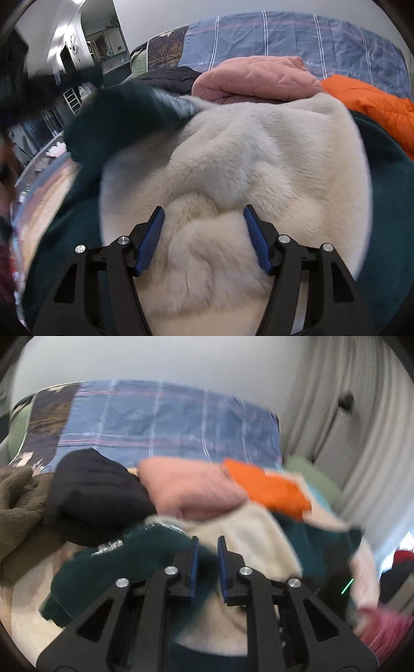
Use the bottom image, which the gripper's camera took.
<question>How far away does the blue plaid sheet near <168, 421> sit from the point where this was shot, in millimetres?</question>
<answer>836 millimetres</answer>
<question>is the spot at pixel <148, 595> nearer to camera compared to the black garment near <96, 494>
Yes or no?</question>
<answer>Yes</answer>
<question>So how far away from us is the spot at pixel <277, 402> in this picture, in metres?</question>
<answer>1.261 metres</answer>
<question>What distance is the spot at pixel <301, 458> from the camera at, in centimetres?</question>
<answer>119.1 centimetres</answer>
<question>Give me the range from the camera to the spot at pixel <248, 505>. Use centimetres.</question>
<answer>34.2 centimetres</answer>
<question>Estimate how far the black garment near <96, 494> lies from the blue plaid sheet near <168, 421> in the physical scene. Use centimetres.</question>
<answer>78.0 centimetres</answer>
